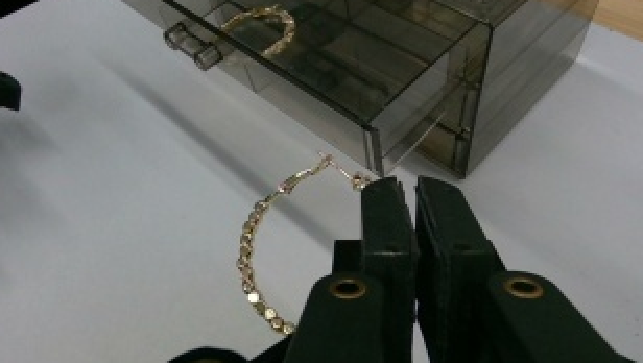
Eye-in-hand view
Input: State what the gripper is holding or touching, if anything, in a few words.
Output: Possibly the gold bracelet's end; contact is unclear
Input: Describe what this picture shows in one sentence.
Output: A black gripper is positioned over a pale surface near a gold chain bracelet and a smoky transparent box whose open drawer holds another gold-coloured piece.
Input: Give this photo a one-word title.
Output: Jewelry
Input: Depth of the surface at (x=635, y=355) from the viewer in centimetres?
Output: 18.6 cm
